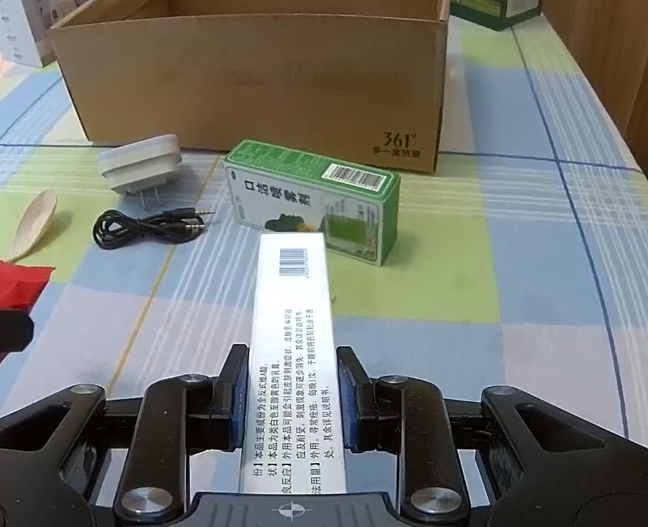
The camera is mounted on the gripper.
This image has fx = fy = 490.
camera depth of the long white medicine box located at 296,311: 5.5 in.
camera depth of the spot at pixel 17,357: 10.9 in.
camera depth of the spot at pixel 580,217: 13.6 in.
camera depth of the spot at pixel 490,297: 11.9 in.
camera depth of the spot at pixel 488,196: 14.4 in.
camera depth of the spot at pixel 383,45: 12.1 in.
